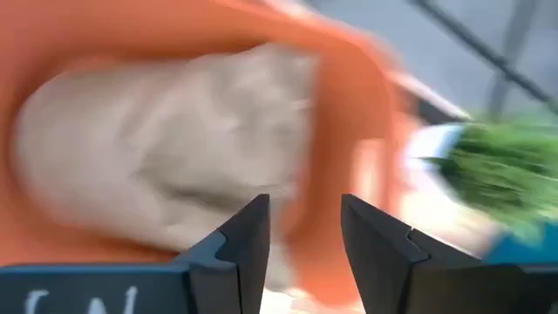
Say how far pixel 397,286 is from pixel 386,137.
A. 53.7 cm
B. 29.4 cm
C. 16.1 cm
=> C.
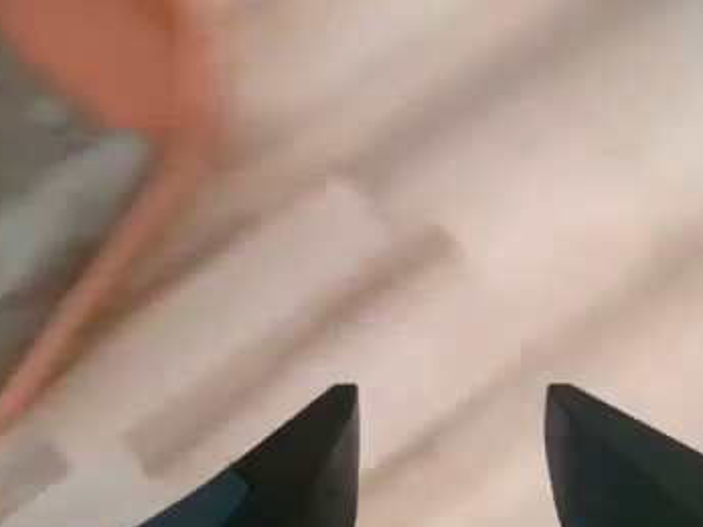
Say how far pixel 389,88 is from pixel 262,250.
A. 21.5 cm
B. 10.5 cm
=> B.
